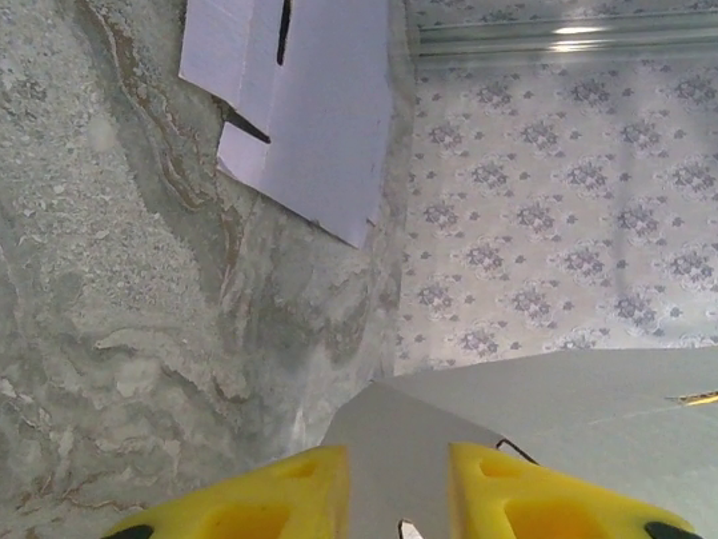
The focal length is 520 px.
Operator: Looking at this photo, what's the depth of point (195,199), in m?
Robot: 0.242
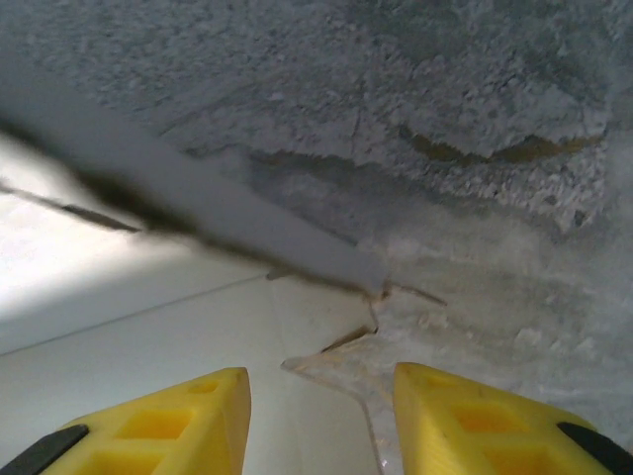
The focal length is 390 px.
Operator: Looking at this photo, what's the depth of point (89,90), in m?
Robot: 0.122
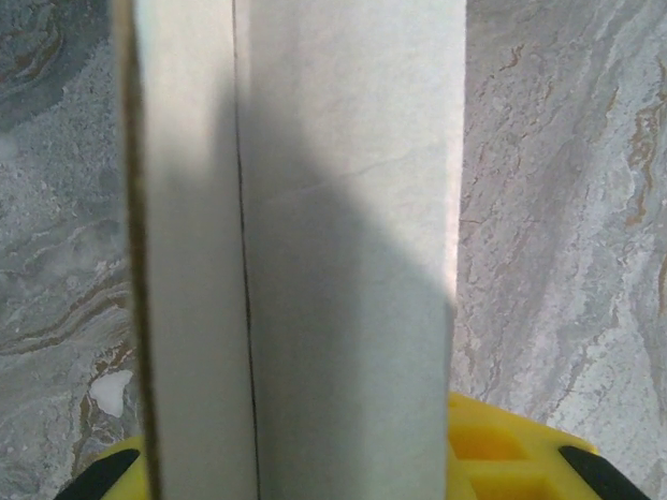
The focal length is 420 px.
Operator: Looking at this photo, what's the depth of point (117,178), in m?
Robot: 0.198
